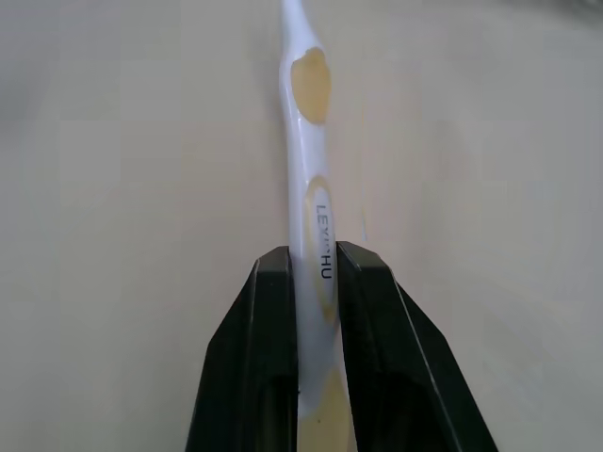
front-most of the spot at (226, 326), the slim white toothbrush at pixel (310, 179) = the spot at (226, 326)
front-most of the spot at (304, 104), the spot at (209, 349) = the spot at (209, 349)
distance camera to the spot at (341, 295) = 82 millimetres
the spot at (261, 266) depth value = 74 millimetres
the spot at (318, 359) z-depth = 83 millimetres
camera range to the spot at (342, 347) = 88 millimetres
